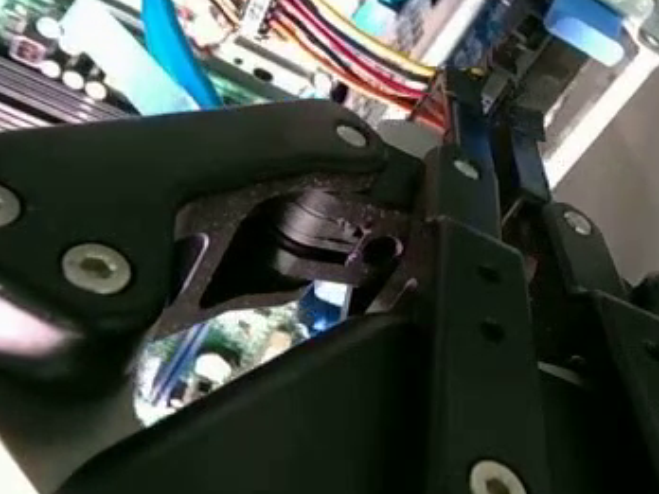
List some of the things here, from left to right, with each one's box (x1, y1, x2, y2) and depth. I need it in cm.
1. green circuit board: [134, 303, 309, 424], 39.8 cm
2. red cable: [288, 2, 424, 102], 15.3 cm

